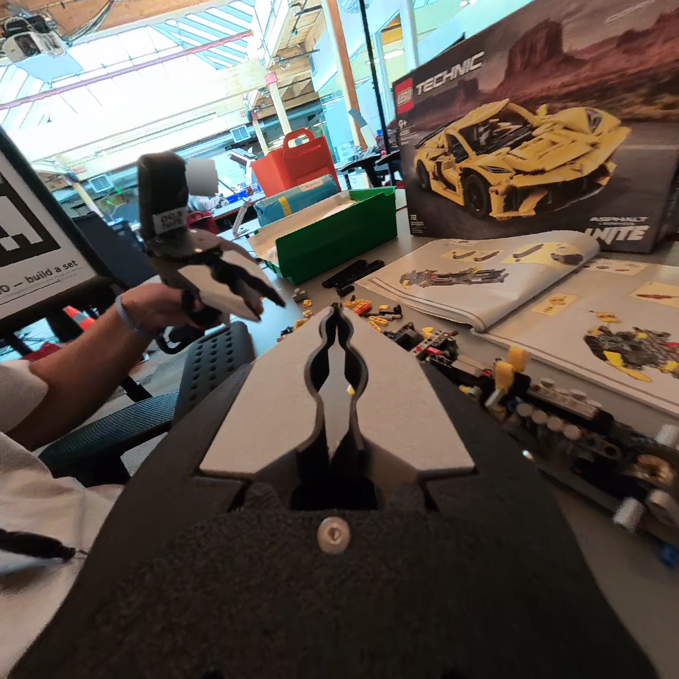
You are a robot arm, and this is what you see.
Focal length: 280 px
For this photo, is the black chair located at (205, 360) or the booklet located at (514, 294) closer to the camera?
the booklet
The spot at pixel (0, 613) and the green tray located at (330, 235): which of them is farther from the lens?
the green tray located at (330, 235)
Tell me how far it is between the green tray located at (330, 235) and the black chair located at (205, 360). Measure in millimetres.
roughly 338 millimetres
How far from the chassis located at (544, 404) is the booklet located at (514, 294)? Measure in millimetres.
roughly 172 millimetres
